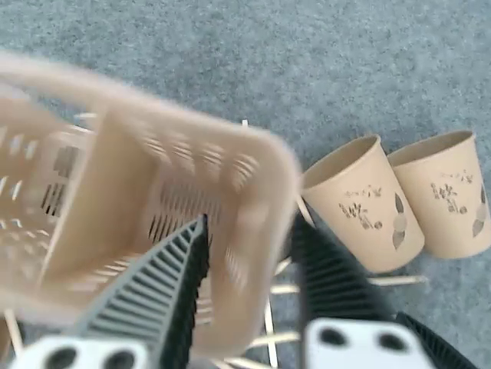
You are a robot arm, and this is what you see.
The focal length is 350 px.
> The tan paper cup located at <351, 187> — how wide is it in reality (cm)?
~5.5 cm
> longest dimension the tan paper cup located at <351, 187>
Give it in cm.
~10.7 cm
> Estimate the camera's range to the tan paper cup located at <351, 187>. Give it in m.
~0.226 m
